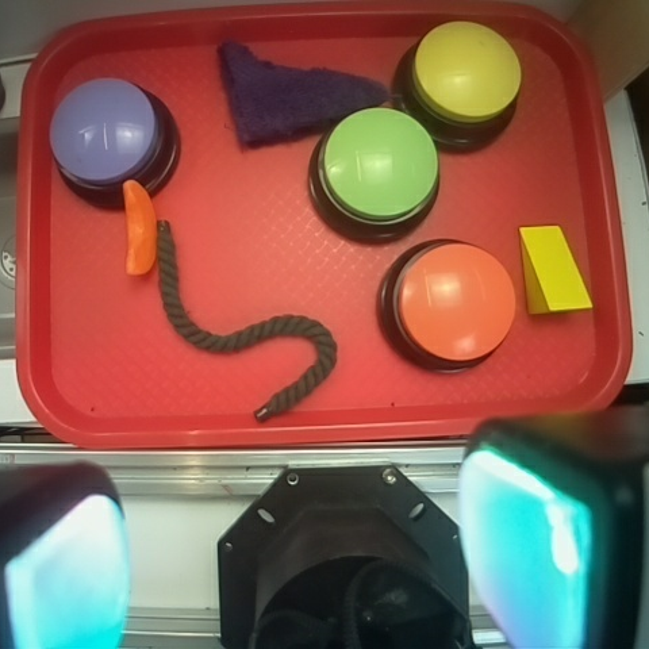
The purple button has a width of 0.071 metres.
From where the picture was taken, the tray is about 0.292 metres away.
